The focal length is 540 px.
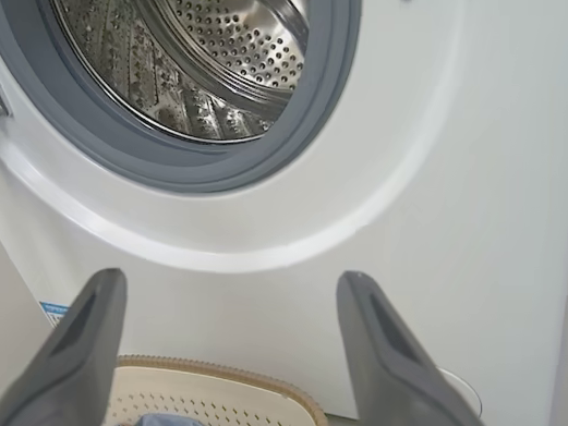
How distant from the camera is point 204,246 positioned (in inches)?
20.08

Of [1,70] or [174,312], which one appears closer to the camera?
[1,70]

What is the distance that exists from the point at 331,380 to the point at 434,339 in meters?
0.130

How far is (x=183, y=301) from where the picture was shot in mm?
548

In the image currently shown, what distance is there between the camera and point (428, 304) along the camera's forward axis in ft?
1.420

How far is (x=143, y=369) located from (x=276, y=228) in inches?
8.39

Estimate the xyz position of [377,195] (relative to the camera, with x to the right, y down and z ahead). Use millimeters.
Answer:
(67, -12, 405)

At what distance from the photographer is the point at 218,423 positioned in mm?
537

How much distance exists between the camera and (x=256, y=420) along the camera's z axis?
1.674ft

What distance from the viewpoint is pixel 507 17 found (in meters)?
0.294

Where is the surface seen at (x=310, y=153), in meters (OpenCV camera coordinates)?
(0.019, -0.045, 0.413)

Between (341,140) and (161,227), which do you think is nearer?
(341,140)

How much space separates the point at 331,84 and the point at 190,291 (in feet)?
0.873

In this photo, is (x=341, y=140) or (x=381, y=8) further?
(x=341, y=140)

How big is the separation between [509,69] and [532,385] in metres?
0.263

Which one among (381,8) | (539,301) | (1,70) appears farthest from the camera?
(1,70)

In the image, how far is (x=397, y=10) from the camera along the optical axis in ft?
1.075

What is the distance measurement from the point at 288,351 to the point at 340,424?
0.112 meters

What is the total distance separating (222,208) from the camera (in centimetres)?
47.8

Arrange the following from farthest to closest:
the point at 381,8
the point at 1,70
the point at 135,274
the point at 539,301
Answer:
1. the point at 135,274
2. the point at 1,70
3. the point at 539,301
4. the point at 381,8

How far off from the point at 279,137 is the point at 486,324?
8.19 inches

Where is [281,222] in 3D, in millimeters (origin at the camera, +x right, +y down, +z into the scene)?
(-3, 9, 465)

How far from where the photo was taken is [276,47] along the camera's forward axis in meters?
0.704
